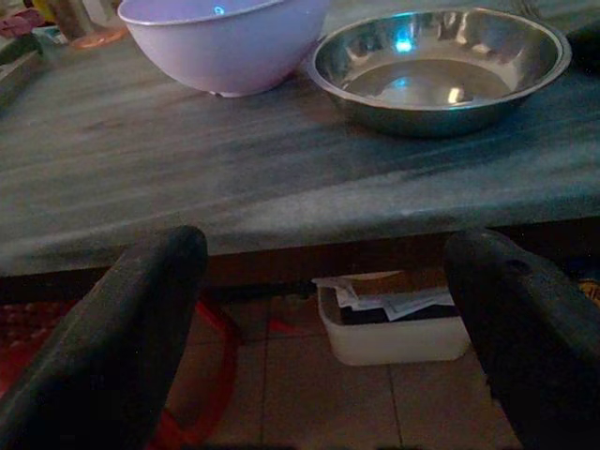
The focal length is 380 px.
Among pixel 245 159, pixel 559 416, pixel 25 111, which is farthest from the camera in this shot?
pixel 25 111

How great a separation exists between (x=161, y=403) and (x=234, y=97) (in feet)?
0.749

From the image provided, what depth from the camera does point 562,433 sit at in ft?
0.197

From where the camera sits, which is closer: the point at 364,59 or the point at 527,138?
the point at 527,138

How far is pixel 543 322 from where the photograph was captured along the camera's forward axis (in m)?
0.062

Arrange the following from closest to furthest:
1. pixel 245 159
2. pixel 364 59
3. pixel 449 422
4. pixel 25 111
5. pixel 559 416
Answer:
pixel 559 416
pixel 245 159
pixel 364 59
pixel 25 111
pixel 449 422

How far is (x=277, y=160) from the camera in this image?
20.4 cm

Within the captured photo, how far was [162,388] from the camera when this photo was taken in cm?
7.4

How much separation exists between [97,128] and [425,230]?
0.759ft

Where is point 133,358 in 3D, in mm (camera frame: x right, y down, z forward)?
(-27, 21, 62)

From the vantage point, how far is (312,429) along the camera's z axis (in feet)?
2.495

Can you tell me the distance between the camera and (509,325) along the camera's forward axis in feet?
0.235

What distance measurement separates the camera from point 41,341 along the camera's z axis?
16.47 inches

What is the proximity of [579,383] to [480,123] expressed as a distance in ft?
0.496

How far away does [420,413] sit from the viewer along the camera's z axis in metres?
0.748

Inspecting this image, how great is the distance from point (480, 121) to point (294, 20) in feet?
0.381

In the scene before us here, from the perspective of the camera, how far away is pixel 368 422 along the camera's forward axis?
0.754 metres

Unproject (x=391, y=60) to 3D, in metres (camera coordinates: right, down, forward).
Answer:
(0.058, -0.108, 0.247)

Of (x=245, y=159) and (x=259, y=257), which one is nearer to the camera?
(x=259, y=257)

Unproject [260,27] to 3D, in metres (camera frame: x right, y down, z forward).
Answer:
(-0.023, -0.108, 0.205)

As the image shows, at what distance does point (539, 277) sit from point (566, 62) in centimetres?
16.3

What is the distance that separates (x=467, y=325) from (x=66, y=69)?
421 mm

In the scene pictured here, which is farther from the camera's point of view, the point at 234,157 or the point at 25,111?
the point at 25,111
